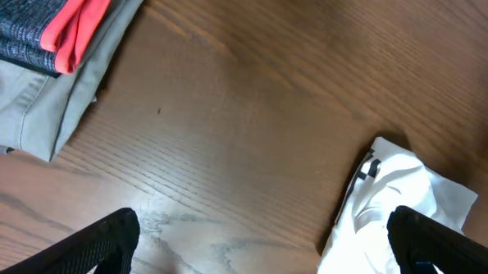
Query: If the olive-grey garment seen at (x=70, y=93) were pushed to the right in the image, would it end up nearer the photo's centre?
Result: yes
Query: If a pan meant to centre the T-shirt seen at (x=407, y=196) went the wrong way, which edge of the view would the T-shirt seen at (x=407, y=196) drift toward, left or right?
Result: right
